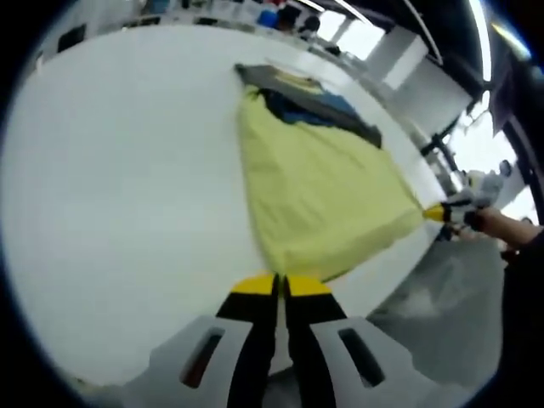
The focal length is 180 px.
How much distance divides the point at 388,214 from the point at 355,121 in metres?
0.23

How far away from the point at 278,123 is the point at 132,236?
7.89 inches

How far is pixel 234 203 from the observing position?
14.4 centimetres

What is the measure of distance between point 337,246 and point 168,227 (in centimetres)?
14.0

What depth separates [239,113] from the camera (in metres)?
0.21

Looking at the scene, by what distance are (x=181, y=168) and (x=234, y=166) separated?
0.05 metres

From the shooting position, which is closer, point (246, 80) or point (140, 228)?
point (140, 228)

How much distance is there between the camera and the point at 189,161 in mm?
145

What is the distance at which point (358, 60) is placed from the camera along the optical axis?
190.5 cm

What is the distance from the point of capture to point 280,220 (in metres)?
0.15

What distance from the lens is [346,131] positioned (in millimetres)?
310

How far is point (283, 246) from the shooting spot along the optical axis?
0.14m

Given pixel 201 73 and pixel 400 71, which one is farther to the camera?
pixel 400 71

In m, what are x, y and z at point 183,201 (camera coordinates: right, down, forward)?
(-0.074, 0.002, 0.125)

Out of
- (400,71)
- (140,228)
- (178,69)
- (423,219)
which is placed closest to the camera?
(140,228)

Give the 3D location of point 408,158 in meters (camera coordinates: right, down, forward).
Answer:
(0.422, -0.131, 0.469)

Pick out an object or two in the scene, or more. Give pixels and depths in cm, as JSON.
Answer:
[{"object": "white table", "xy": [127, 187], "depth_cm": 10.7}, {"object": "yellow garment", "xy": [319, 192], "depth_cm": 18.5}]

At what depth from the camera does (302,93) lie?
0.31 metres
